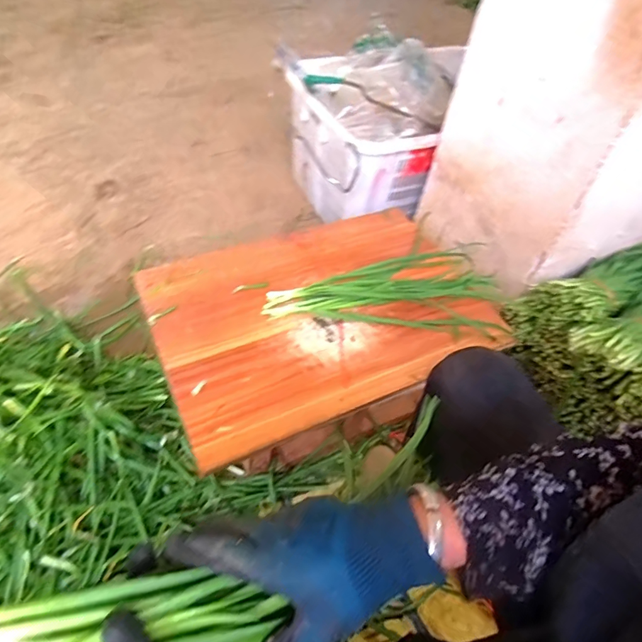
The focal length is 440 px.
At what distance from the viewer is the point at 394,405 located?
908 millimetres

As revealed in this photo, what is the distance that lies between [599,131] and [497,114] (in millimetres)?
211

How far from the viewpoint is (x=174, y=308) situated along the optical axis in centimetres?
73.2

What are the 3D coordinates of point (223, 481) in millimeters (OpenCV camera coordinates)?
(-183, 301, 832)

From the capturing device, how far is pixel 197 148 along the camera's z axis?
1.710 meters

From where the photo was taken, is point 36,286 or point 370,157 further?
point 36,286

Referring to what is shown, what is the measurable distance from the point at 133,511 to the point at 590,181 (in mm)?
951

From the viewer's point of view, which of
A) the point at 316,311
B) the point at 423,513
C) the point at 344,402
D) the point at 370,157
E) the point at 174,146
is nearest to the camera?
the point at 423,513

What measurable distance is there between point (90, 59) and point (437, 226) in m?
1.821

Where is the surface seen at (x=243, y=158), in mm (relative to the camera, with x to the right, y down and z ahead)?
(-281, -587, 1604)

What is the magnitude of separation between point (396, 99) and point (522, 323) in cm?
65.4

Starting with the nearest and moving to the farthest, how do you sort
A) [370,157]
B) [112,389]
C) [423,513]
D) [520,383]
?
[423,513] → [520,383] → [112,389] → [370,157]

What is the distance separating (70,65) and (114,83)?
0.200m

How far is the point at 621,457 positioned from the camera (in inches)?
11.71

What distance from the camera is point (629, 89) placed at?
0.660 m

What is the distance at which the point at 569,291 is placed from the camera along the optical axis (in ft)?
2.716

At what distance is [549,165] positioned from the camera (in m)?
0.811

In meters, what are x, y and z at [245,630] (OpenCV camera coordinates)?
(-0.051, 0.211, 0.303)

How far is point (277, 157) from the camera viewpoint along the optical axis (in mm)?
1634

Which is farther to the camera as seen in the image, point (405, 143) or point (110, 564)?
point (405, 143)

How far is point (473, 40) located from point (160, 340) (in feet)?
2.722

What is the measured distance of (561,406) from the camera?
2.900ft

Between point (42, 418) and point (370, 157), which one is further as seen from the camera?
point (370, 157)
